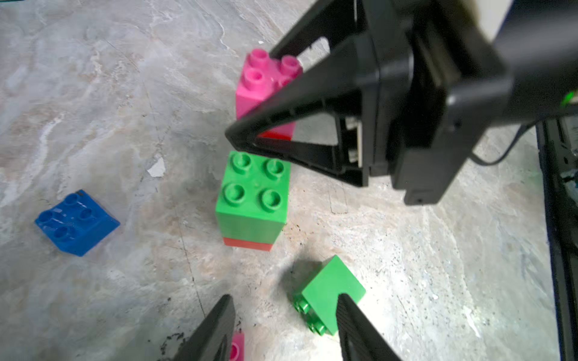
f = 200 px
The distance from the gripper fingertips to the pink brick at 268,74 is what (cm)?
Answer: 10
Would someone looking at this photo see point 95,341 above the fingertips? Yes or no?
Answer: No
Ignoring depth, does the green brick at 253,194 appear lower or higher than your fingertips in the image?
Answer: Higher
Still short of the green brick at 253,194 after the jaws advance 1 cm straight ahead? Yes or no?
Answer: Yes
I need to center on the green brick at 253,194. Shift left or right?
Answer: left
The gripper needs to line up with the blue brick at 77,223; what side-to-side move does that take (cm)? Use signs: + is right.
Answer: -15
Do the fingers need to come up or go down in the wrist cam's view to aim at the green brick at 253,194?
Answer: up
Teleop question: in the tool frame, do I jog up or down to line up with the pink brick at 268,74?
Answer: up
